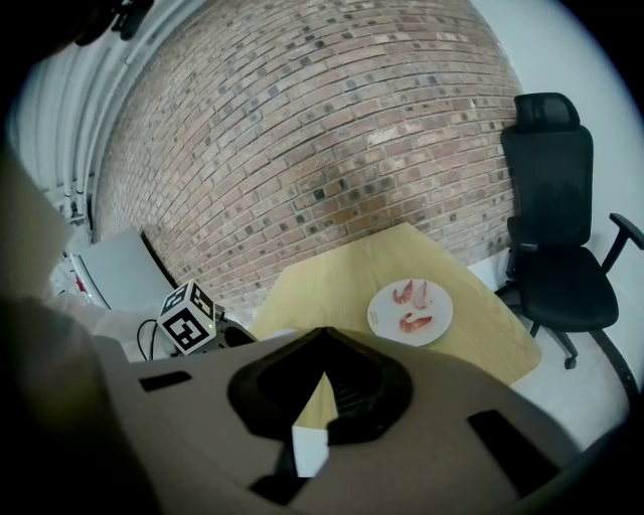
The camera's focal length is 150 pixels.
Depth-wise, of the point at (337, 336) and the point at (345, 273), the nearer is the point at (337, 336).
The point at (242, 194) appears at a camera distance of six hundred thirteen millimetres.
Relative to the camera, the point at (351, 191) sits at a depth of five hundred seventy-two millimetres.
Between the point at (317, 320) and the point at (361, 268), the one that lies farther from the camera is the point at (361, 268).
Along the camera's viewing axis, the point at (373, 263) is four hundred forty-six millimetres out.
